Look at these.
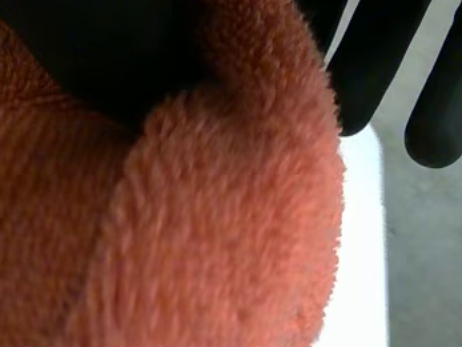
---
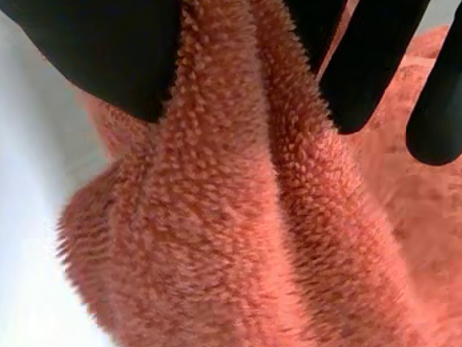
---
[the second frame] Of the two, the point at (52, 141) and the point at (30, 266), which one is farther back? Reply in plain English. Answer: Given the point at (52, 141) and the point at (30, 266), the farther one from the lens is the point at (52, 141).
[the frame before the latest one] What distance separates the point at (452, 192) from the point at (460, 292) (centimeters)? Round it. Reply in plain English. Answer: The point at (452, 192) and the point at (460, 292) are 19 centimetres apart.
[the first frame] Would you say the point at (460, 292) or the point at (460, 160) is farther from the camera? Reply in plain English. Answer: Comparing how far the point at (460, 292) and the point at (460, 160) are from the camera, the farther is the point at (460, 292).
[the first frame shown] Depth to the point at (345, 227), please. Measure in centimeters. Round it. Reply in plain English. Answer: The camera sees the point at (345, 227) at a depth of 45 centimetres.
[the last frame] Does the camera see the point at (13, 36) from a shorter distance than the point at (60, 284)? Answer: no
